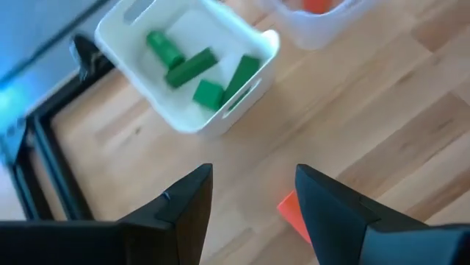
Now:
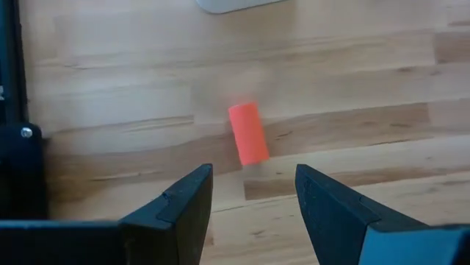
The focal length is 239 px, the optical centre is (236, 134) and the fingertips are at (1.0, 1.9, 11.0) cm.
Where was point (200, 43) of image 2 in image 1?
[224, 163]
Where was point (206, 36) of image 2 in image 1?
[226, 155]
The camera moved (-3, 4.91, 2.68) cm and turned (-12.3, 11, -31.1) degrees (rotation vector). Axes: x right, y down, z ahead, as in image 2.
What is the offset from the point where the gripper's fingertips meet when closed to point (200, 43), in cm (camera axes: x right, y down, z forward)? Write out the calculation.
Same point in image 1: (224, 163)
Lens distortion: small
With the camera's turn undone = (224, 163) rotated by (12.3, -11, 31.1) degrees = (179, 91)
Disparity in y = 91 - 43 = 48 px
Pixels from centre = 91 - 134 = -43 px
Depth = (focal length * move down - pixels from centre * move ahead) / disparity = (239 * 4.91 - (-43) * 2.68) / 48 = (1173.49 - (-115.24)) / 48 = 1288.73 / 48 = 26.8 cm
Right of the camera: about -4.1 cm
Down from the camera: about -10.3 cm
From the fingertips = (right, down, depth) - fingertips = (-4.1, -10.3, 26.8) - (1.0, 1.9, 11.0) = (-5.1, -12.2, 15.8) cm
Would the fingertips close on that exact spot? no
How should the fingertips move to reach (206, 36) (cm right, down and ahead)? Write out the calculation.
Same point in image 1: (226, 155)
Lens distortion: small
With the camera's turn undone = (226, 155) rotated by (12.3, -11, 31.1) degrees = (185, 85)
Disparity in y = 85 - 36 = 49 px
Pixels from centre = 85 - 134 = -49 px
Depth = (focal length * move down - pixels from centre * move ahead) / disparity = (239 * 4.91 - (-49) * 2.68) / 49 = (1173.49 - (-131.32)) / 49 = 1304.81 / 49 = 26.6 cm
Right of the camera = (x - centre x) * depth / focal length = (206 - 236) * 26.6 / 239 = -3.3 cm
Down from the camera = (y - centre y) * depth / focal length = (36 - 134) * 26.6 / 239 = -10.9 cm
From the fingertips = (right, down, depth) - fingertips = (-3.3, -10.9, 26.6) - (1.0, 1.9, 11.0) = (-4.3, -12.8, 15.6) cm
Would the fingertips close on that exact spot? no
